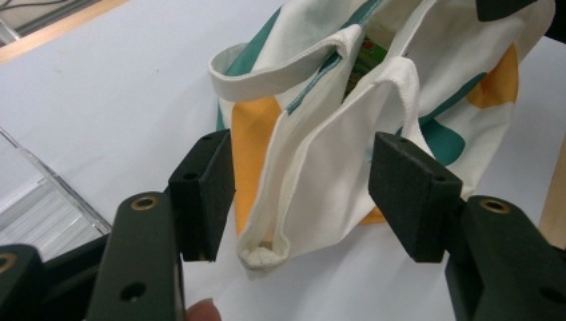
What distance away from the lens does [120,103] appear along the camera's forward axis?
283 mm

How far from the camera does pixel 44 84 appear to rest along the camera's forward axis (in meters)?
0.29

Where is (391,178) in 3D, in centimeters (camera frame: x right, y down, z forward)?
(3.7, 0.6, 9.7)

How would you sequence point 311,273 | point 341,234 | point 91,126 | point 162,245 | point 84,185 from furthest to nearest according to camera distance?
point 91,126, point 84,185, point 311,273, point 341,234, point 162,245

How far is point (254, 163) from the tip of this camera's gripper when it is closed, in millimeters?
90

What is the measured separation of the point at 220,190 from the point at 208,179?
0.01 m

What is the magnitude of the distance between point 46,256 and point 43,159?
8.8 cm

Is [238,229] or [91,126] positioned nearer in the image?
[238,229]

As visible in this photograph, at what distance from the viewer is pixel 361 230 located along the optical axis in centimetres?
22.8

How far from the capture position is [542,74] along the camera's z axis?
33.5 cm

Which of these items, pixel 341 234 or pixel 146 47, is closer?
pixel 341 234

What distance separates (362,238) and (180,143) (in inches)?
6.92

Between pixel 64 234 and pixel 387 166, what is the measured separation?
23.5 centimetres

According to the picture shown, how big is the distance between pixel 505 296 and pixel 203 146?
8.7cm

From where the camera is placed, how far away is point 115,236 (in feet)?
0.21

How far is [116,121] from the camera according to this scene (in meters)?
0.27

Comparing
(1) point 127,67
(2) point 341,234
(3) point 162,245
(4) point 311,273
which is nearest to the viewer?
(3) point 162,245

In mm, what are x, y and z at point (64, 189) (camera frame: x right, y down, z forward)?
(-177, 23, 233)

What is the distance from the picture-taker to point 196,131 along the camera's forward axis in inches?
10.63

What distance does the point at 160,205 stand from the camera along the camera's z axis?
2.95 inches

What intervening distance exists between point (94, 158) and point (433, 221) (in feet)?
0.88

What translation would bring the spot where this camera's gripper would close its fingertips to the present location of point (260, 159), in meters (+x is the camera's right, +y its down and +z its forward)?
(-0.019, 0.004, 0.086)

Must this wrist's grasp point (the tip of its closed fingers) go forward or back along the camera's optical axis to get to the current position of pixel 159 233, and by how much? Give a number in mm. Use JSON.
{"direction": "back", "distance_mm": 42}

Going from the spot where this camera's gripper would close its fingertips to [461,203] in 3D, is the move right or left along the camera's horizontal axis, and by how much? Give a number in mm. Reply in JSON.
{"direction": "right", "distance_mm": 43}

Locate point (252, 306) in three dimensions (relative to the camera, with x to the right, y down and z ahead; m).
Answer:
(-0.020, 0.099, 0.196)

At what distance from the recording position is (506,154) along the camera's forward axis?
0.27 m

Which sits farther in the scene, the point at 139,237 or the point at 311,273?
the point at 311,273
